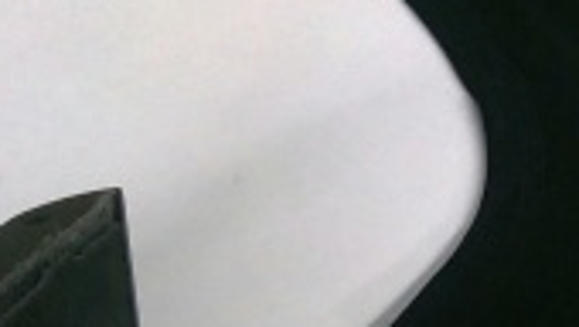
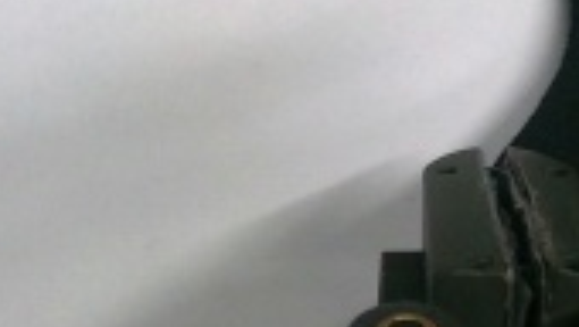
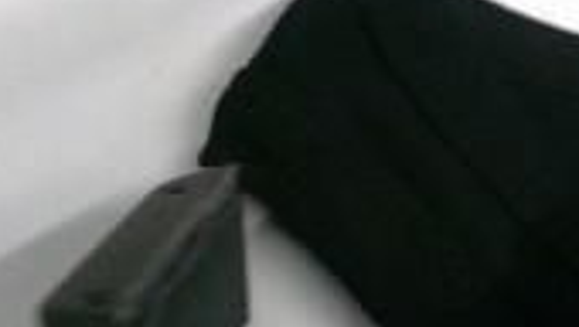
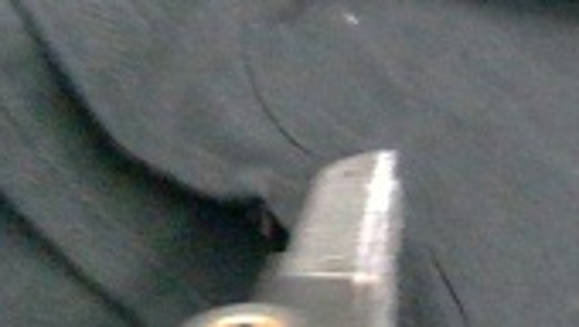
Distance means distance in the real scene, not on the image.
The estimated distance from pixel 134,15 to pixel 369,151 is 6.5 cm.
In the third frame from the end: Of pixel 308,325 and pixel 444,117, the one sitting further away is pixel 444,117.
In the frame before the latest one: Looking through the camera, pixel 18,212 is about 11.3 cm away.
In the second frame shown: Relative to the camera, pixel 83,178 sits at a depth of 12.3 cm.
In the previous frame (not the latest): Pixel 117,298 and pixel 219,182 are 2.7 cm apart.
